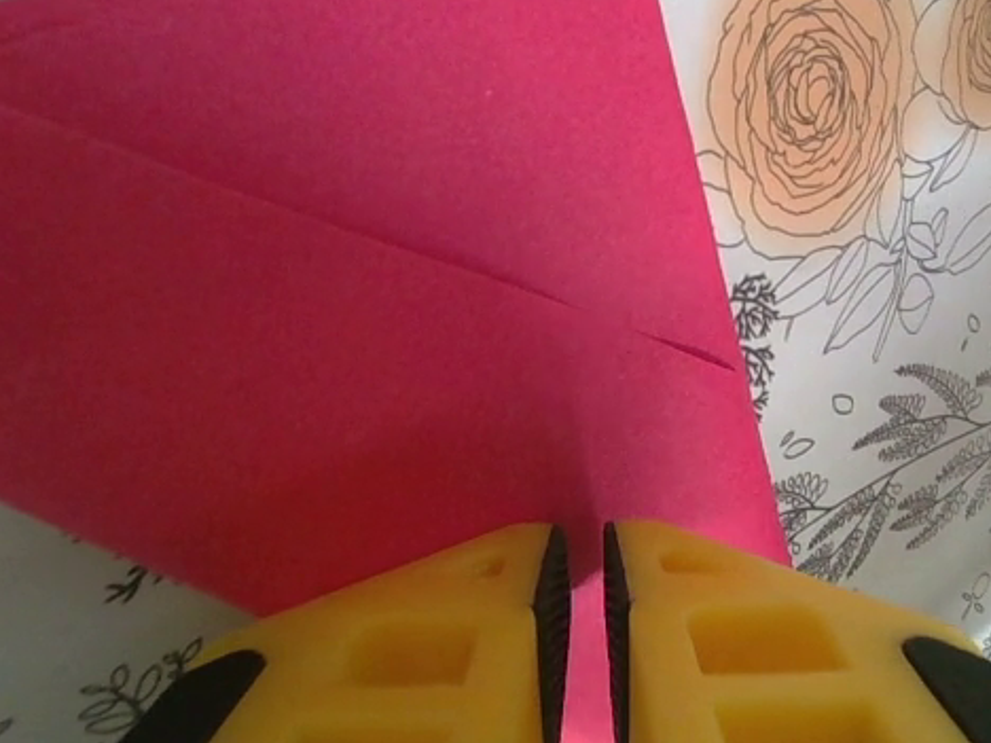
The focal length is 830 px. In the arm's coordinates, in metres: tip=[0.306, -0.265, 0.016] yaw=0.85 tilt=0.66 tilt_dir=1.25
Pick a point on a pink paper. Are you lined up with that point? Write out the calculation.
Pink paper: pixel (305, 316)
Where the gripper would land if lowered straight down: (576, 550)
Error right in the image ≈ -0.028 m
Error up in the image ≈ 0.034 m
Image right, in the arm's axes = (cos(yaw), sin(yaw)) = (cos(0.85), sin(0.85)) = (0.660, 0.751)
Image up, in the arm's axes = (-sin(yaw), cos(yaw)) = (-0.751, 0.660)
Move = error right × image right + error up × image up = -0.028 × (0.660, 0.751) + 0.034 × (-0.751, 0.660) = (-0.044, 0.001) m
Target = tip + move = (0.306, -0.265) + (-0.044, 0.001) = (0.262, -0.264) m
Length of the move = √((-0.044)² + 0.001²) = 0.044 m
Lined up (within 0.02 m)? 0.044 ≥ 0.02, so no
